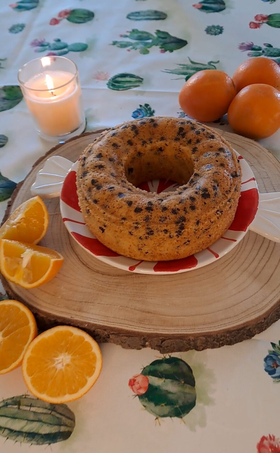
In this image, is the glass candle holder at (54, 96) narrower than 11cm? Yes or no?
yes
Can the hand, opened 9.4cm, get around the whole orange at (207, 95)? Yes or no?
yes
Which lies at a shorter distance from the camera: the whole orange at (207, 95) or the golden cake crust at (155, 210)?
golden cake crust
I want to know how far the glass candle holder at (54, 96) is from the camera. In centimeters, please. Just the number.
55.2
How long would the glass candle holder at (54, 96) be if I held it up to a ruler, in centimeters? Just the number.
10.8
